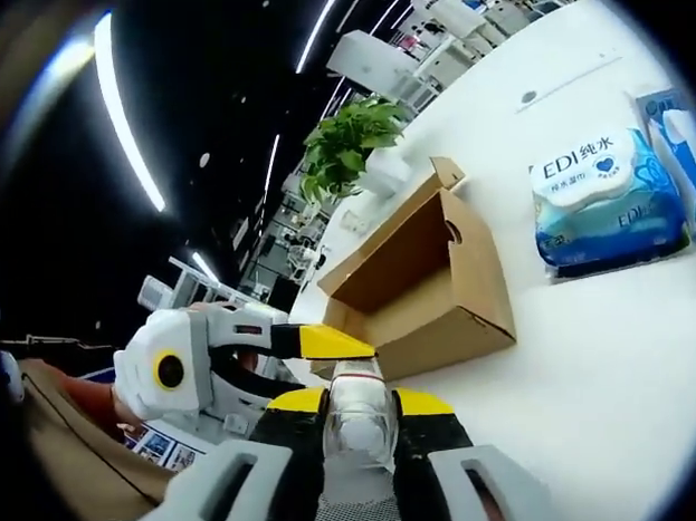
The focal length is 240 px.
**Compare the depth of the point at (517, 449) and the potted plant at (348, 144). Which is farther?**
the potted plant at (348, 144)

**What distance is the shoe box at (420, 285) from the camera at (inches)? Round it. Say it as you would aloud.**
thirteen inches

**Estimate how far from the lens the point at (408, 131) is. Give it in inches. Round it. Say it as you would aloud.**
thirty-eight inches

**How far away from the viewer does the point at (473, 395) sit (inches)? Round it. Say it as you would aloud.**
seven inches

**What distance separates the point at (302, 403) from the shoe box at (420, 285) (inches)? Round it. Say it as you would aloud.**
eleven inches

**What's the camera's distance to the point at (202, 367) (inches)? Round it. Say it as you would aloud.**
five inches

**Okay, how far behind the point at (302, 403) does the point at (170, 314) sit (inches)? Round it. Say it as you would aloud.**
two inches

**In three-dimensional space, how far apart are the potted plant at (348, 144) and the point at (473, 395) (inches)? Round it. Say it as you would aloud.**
twenty-four inches

